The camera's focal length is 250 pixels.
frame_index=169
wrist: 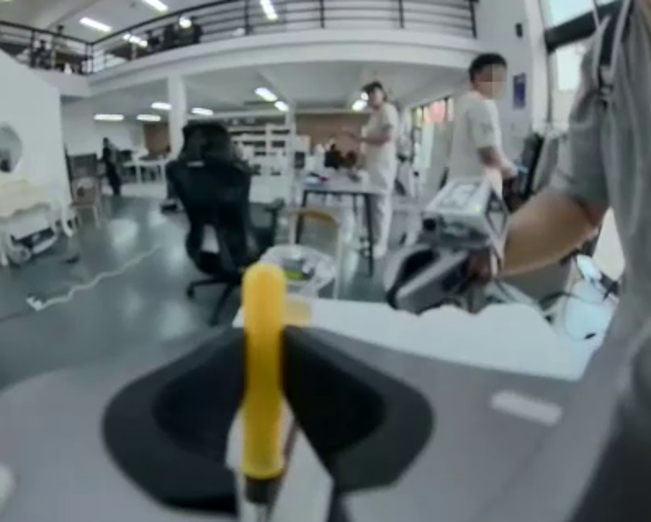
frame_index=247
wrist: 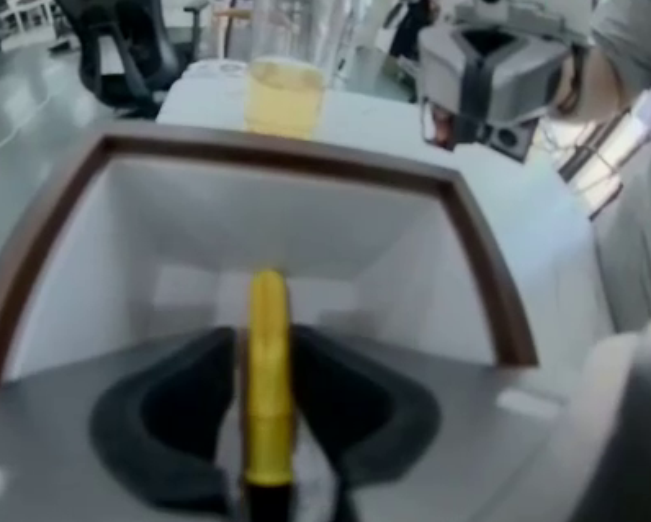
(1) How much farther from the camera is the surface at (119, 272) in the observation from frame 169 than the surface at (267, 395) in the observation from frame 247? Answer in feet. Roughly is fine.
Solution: 5
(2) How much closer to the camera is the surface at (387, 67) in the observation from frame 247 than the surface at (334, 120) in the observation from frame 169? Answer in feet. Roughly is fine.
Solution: 14
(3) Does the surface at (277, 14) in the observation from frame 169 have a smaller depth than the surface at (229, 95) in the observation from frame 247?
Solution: no
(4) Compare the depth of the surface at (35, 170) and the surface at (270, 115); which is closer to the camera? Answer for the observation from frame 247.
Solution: surface at (270, 115)
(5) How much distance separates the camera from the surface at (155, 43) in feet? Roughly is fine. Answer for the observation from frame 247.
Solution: 2
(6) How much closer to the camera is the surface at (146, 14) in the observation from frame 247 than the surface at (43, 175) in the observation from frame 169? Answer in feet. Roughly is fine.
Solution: 4
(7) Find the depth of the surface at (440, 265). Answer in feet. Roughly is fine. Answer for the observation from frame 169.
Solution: 1
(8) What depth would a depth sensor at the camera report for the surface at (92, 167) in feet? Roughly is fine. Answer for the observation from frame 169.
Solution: 14
